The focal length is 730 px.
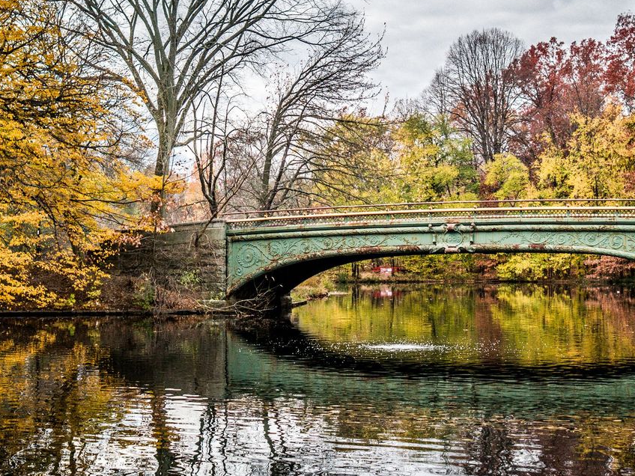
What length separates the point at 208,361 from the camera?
1316 centimetres

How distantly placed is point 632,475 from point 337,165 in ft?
61.9

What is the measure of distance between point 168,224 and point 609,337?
42.9 feet

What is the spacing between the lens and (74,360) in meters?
12.8

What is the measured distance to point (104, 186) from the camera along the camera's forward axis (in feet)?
62.7

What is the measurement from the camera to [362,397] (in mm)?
9953

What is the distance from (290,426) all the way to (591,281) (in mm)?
31336

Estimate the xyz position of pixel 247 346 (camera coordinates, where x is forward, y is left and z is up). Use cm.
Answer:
(1562, 148, -230)

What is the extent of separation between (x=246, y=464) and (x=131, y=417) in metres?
2.30

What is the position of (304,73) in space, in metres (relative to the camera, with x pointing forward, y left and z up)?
(24.35, 0.44, 5.56)

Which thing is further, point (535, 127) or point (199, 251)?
point (535, 127)

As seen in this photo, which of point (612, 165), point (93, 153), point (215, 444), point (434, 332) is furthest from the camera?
point (612, 165)

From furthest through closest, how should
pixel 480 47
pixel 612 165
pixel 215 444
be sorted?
pixel 480 47 > pixel 612 165 > pixel 215 444

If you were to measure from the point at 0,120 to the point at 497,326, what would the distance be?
489 inches

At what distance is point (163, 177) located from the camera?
21.2 meters

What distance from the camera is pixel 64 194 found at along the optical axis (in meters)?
15.8

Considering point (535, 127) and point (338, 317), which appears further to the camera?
point (535, 127)

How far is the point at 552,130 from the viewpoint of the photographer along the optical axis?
3925 centimetres

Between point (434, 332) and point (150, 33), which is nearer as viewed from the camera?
point (434, 332)

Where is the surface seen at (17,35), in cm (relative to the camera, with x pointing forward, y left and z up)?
(1645, 680, 460)

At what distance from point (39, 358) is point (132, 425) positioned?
19.0ft

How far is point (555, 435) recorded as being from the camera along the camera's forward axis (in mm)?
7525

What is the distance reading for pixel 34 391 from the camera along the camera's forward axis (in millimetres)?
9836
